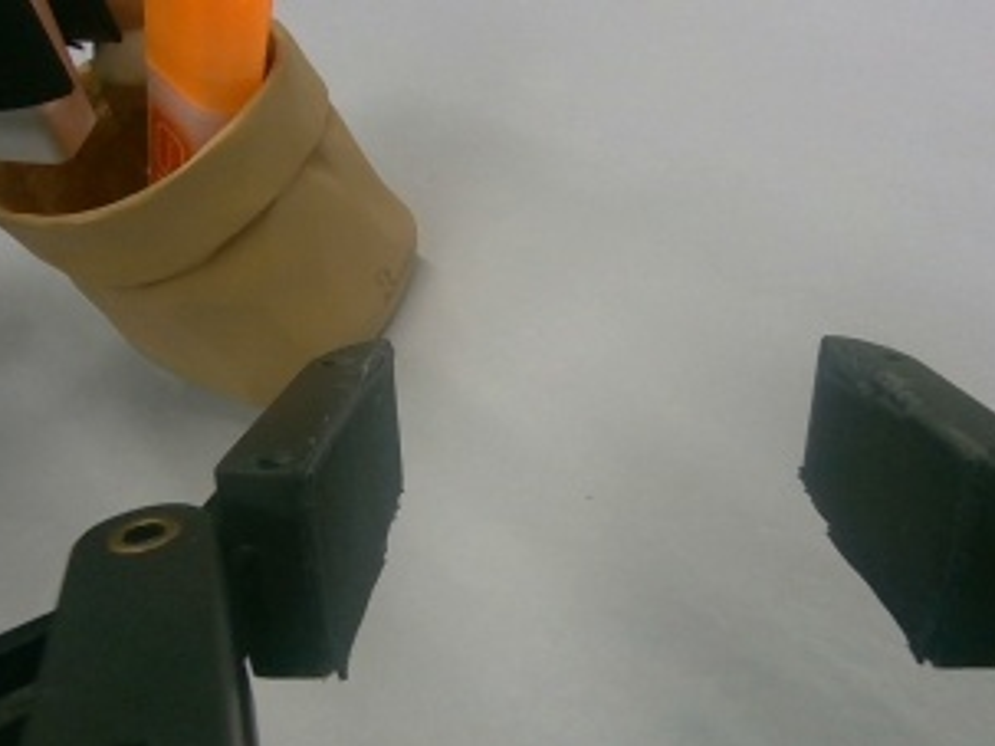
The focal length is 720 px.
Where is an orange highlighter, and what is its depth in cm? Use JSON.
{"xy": [205, 34], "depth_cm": 14.0}
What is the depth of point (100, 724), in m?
0.048
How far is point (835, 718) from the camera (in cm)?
13.4
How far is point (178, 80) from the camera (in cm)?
14.6
